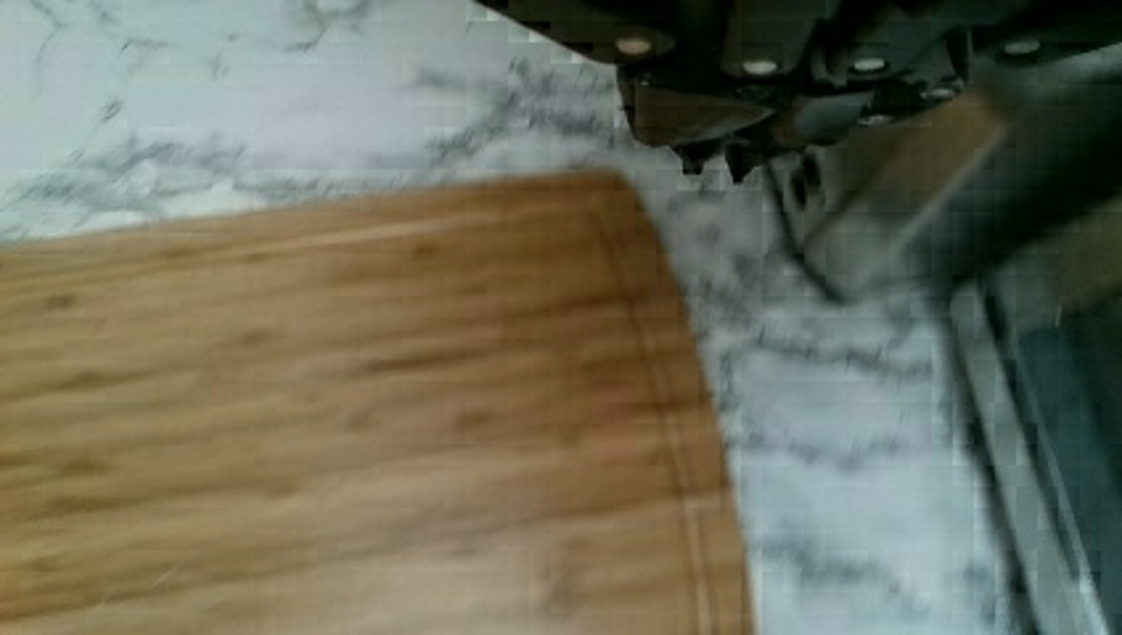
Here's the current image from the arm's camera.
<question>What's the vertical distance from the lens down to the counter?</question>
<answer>The camera is at 37.2 centimeters.</answer>
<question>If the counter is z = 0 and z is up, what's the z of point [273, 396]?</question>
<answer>Its height is 1.9 centimeters.</answer>
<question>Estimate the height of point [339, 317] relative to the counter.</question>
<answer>It's 1.9 centimeters up.</answer>
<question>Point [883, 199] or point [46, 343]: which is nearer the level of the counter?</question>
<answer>Point [46, 343] is lower.</answer>
